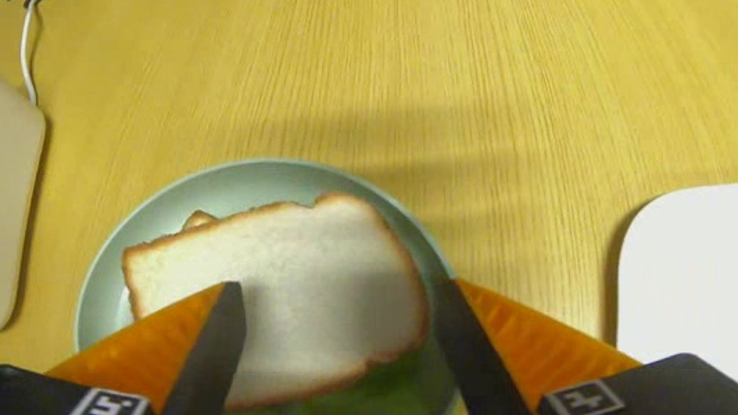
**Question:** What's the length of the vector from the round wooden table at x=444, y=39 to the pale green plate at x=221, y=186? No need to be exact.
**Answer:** 0.19 meters

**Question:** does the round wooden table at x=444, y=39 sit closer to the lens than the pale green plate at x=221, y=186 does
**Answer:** no

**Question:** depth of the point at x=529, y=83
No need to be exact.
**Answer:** 0.26 meters

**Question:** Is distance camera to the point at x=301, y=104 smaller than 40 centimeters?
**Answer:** yes

